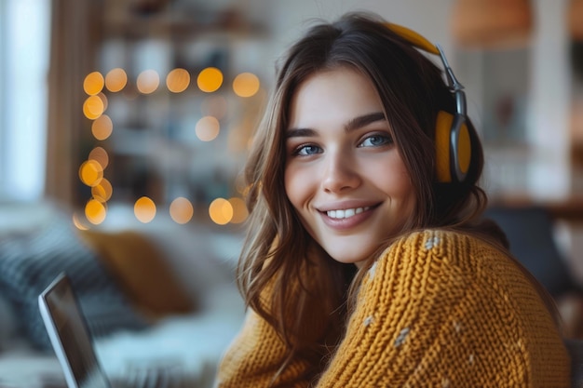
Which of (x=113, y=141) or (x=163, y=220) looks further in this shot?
(x=113, y=141)

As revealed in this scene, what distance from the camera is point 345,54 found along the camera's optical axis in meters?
0.97

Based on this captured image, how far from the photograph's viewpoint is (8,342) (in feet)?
6.98

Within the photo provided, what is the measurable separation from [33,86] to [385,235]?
3922 millimetres

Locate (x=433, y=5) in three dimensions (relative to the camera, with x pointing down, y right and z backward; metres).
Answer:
(-1.41, 1.06, -5.39)

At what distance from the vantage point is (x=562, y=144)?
522 cm

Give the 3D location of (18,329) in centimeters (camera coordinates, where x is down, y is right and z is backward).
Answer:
(41, -82, -218)

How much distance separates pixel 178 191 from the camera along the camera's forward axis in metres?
5.56

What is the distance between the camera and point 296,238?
111 cm

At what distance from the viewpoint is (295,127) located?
995mm

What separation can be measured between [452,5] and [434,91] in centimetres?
462

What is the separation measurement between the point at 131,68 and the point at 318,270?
471cm

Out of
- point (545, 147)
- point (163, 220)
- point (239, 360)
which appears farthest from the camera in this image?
point (545, 147)

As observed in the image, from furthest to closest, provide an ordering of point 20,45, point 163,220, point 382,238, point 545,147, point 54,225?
point 545,147, point 20,45, point 163,220, point 54,225, point 382,238

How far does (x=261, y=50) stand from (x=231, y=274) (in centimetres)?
295

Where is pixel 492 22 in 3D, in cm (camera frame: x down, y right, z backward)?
(-77, 90, -324)

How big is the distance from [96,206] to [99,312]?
2558mm

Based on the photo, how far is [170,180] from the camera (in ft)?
18.4

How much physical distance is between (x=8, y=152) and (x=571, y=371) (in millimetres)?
4133

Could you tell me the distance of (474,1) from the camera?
3.34 metres

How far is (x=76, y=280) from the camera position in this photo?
243 centimetres

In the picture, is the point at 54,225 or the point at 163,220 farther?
the point at 163,220
